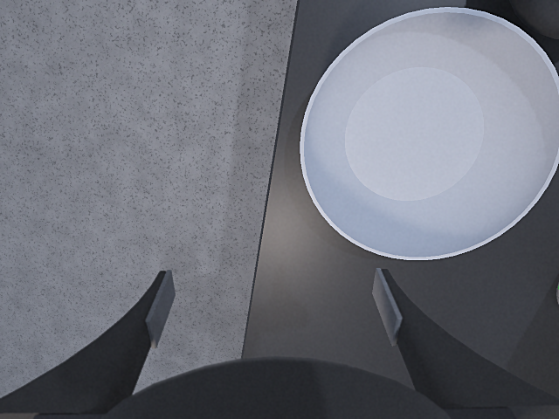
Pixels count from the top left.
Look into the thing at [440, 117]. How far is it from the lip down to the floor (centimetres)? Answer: 3.7 cm
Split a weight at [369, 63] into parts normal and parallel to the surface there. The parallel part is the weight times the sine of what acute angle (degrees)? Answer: 47 degrees
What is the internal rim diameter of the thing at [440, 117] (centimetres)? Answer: 13.8 cm
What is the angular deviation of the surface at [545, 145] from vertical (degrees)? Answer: 20 degrees
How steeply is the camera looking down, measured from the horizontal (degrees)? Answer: 68 degrees
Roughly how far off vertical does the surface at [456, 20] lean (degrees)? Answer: 20 degrees
